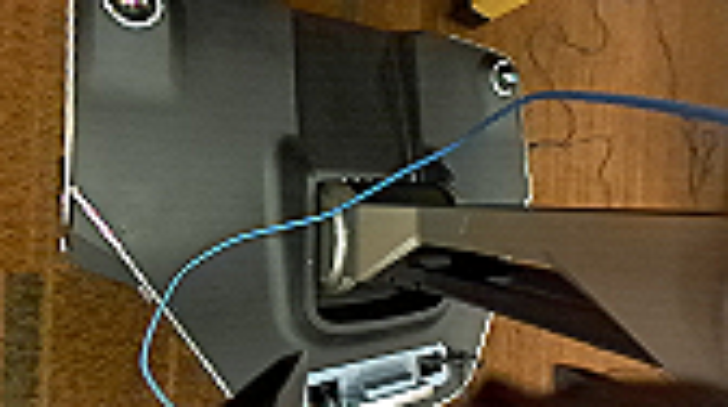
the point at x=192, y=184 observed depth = 42.6cm
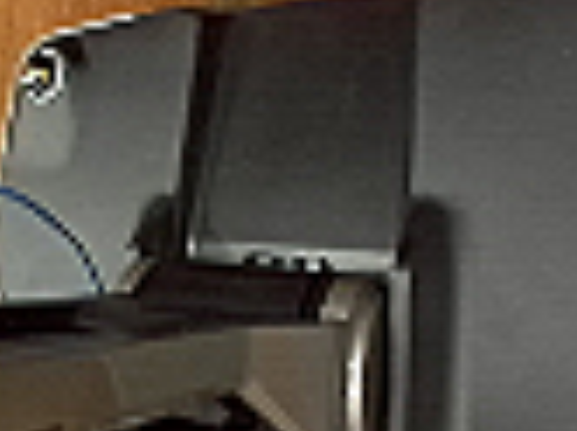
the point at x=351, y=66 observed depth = 52.4cm
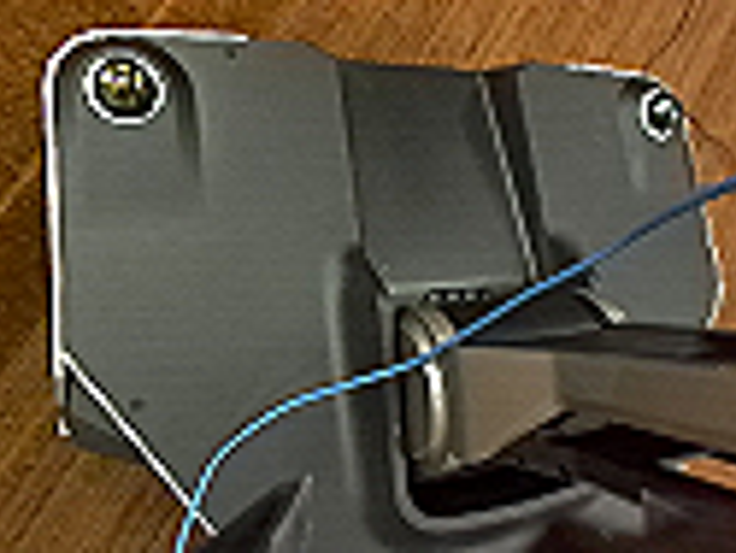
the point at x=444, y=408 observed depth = 35.0cm
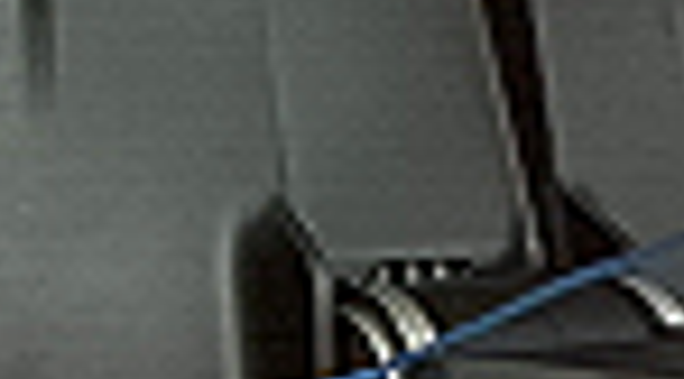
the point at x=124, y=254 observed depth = 42.1cm
